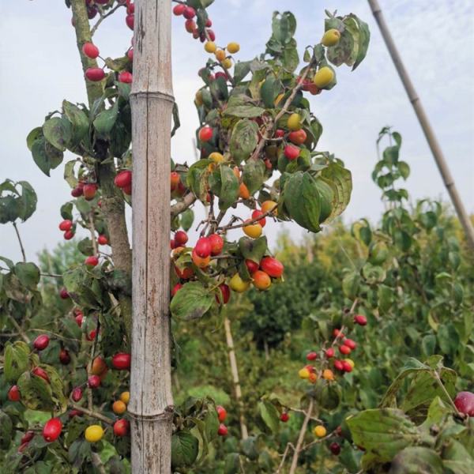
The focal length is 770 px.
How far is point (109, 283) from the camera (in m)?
0.974
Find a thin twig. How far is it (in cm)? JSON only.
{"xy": [20, 242], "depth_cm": 116.0}
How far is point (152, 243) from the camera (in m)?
0.910
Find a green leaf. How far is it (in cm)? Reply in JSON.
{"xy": [381, 432], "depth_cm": 72.5}
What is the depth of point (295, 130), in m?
0.999
